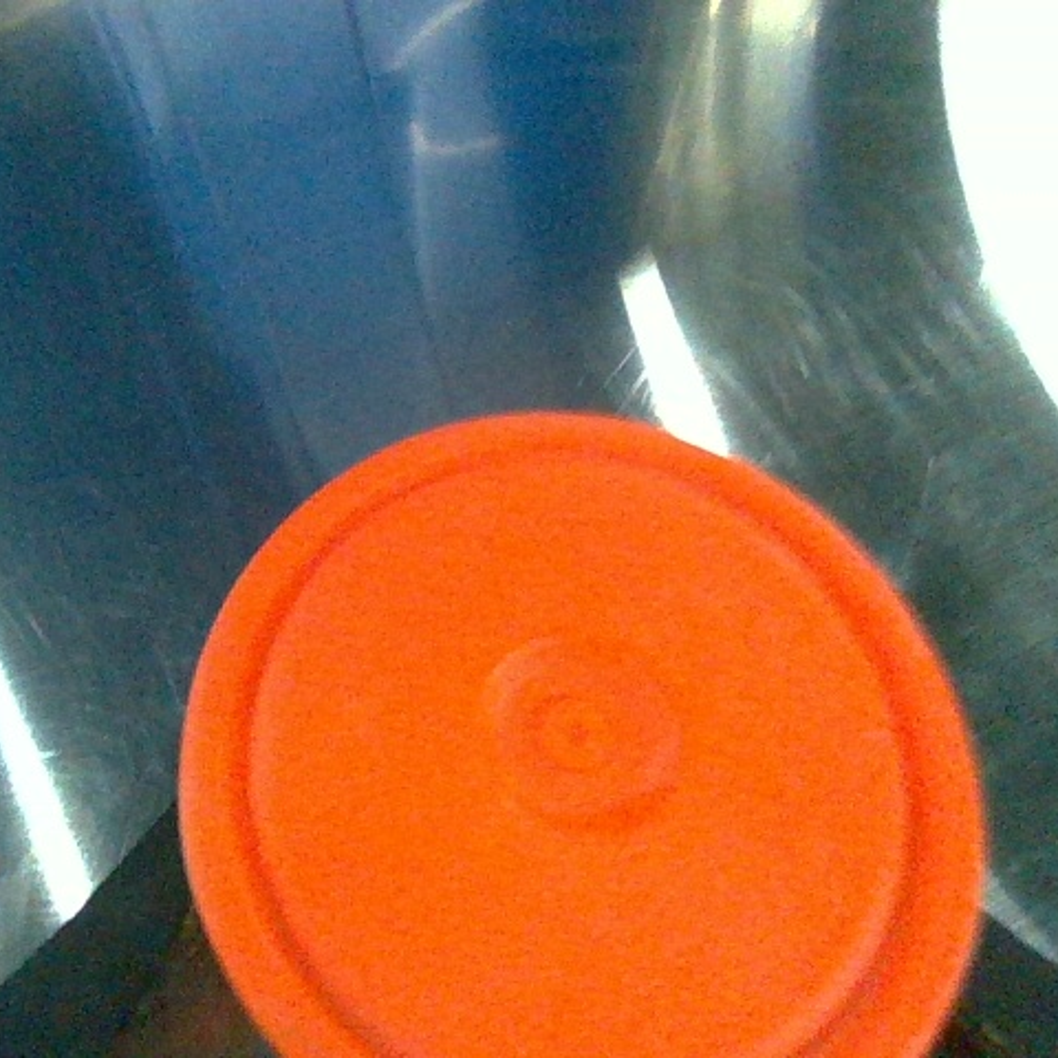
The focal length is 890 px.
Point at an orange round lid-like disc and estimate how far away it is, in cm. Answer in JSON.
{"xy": [580, 759], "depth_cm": 6.1}
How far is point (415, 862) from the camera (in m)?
0.059
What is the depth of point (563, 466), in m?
0.064
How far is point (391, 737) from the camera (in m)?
0.061
